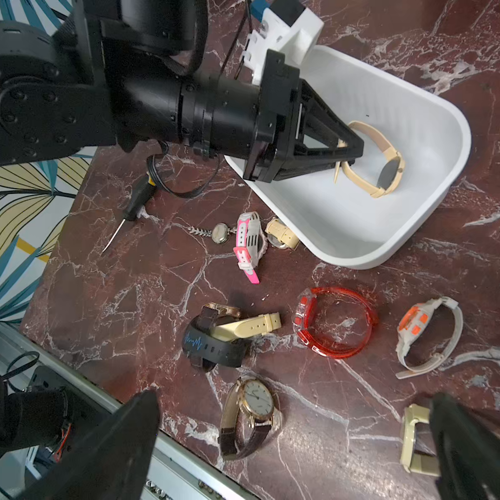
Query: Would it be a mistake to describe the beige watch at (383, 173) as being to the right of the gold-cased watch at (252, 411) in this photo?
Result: No
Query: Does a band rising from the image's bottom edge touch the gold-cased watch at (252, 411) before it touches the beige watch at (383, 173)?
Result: Yes
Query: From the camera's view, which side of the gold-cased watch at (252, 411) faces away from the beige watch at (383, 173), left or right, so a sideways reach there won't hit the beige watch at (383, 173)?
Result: Left
